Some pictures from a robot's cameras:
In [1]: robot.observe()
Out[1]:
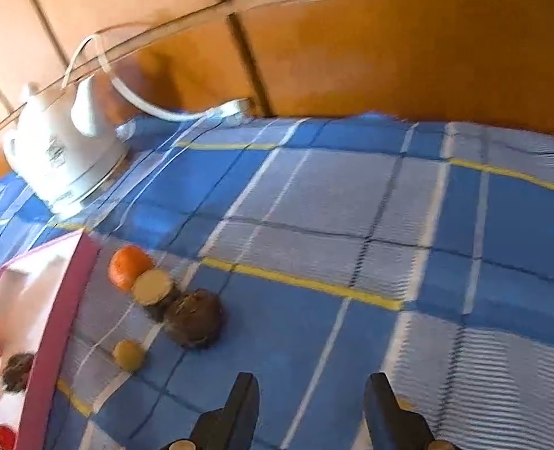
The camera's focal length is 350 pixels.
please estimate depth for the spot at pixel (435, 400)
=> 15.8 centimetres
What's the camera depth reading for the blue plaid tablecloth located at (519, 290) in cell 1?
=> 18.3 centimetres
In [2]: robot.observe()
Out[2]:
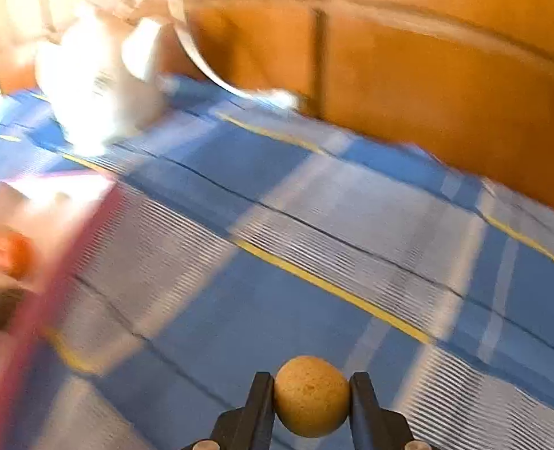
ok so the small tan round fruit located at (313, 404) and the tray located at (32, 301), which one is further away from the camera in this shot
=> the tray
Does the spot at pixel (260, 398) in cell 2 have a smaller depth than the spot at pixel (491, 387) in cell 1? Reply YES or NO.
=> YES
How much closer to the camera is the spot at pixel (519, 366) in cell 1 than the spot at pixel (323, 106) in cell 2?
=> 30.3 centimetres
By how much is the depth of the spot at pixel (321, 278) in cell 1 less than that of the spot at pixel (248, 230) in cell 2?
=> 6.8 centimetres
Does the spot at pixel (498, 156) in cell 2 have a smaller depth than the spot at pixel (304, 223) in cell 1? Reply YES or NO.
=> NO
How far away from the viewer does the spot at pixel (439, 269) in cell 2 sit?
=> 26.5 centimetres
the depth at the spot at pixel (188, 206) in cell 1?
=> 34.7 centimetres
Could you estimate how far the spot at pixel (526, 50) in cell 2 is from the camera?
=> 25.9 centimetres
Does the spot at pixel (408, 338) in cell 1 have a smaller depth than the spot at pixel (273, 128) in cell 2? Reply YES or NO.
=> YES
